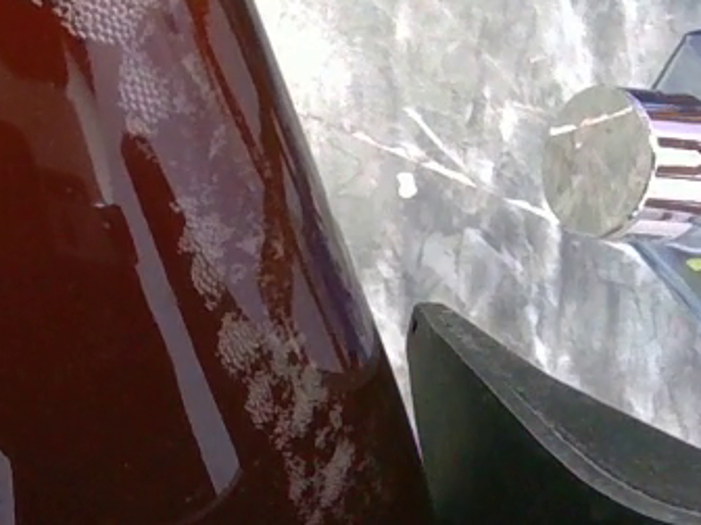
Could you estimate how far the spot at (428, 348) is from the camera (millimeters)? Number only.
137

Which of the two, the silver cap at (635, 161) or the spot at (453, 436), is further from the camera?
silver cap at (635, 161)

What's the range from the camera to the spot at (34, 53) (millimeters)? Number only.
66

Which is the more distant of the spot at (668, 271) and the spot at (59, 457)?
spot at (668, 271)

